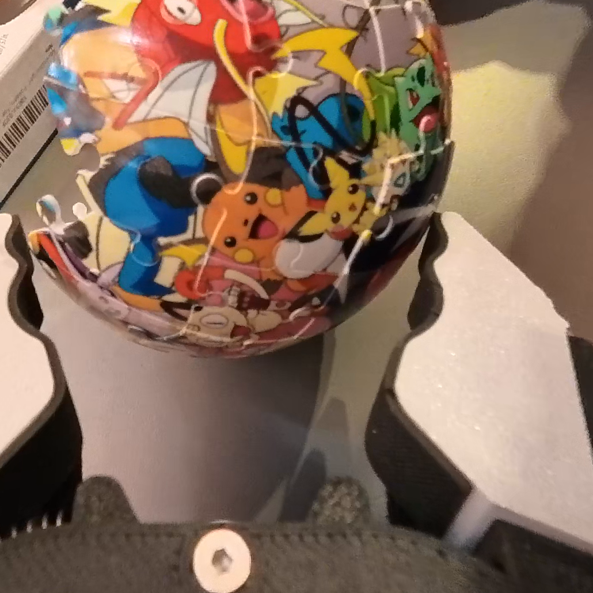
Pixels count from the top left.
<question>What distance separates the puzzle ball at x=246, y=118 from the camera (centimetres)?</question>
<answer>8.2 centimetres.</answer>
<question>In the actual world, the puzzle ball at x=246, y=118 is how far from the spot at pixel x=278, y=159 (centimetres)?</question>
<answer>1.0 centimetres.</answer>
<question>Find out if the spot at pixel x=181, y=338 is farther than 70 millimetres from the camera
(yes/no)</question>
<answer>Yes.</answer>
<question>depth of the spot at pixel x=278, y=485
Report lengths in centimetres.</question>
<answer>17.4 centimetres.</answer>
